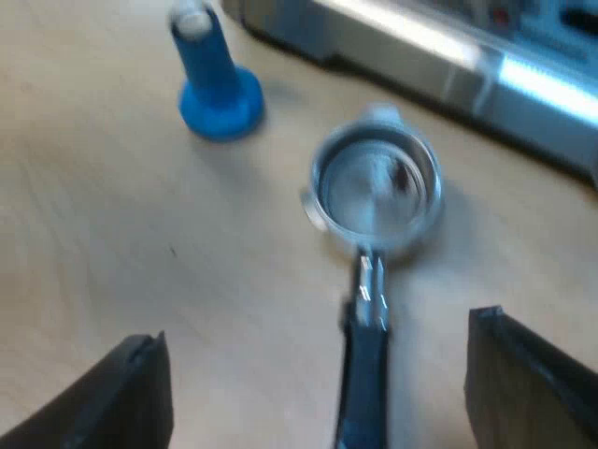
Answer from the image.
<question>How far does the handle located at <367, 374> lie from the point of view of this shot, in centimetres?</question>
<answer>~25.5 centimetres.</answer>
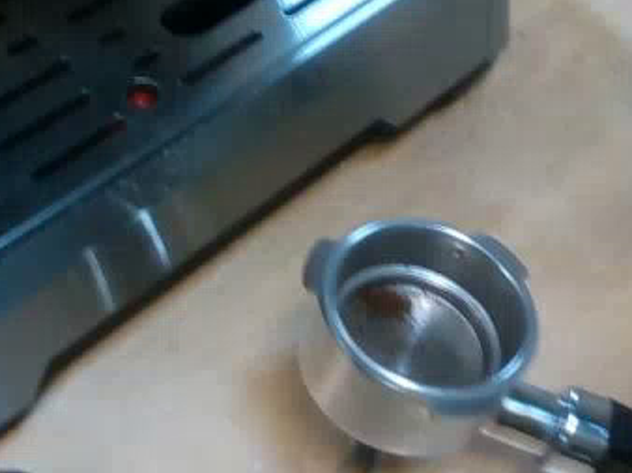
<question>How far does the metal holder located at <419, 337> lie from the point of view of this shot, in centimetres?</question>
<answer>~31.5 centimetres.</answer>
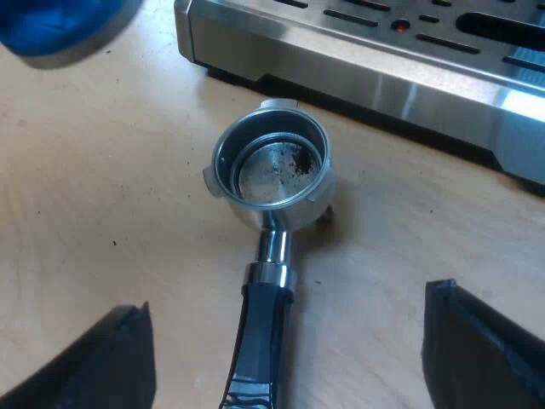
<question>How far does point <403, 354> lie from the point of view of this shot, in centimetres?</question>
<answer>~25.2 centimetres.</answer>
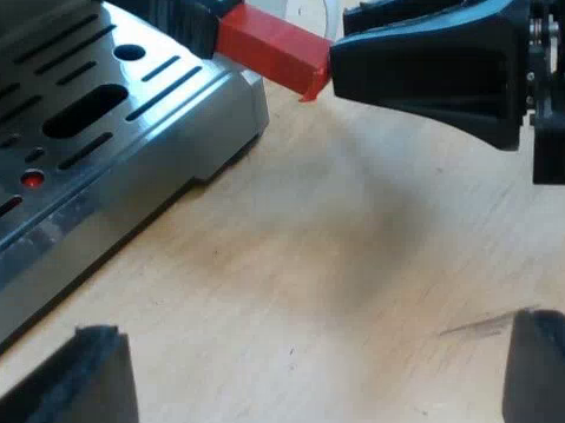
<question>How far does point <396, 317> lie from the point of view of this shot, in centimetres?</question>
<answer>~38.6 centimetres.</answer>
